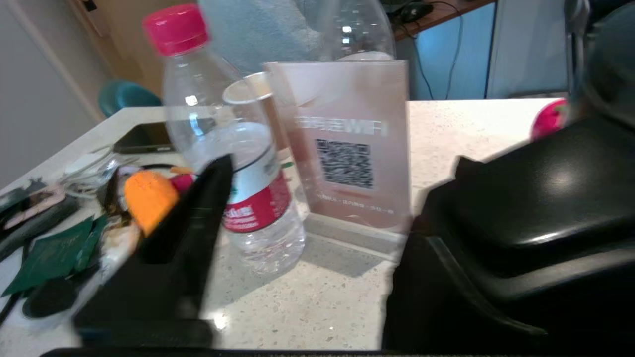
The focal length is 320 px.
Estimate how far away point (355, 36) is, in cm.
26.1
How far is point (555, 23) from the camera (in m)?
1.17
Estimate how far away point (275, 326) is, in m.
0.24
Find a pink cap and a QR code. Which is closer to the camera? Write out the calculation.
Pink cap: pixel (175, 25), depth ≈ 16.7 cm
QR code: pixel (345, 156), depth ≈ 24.6 cm
Compare the depths: 16.7 < 24.6
Closer: pink cap
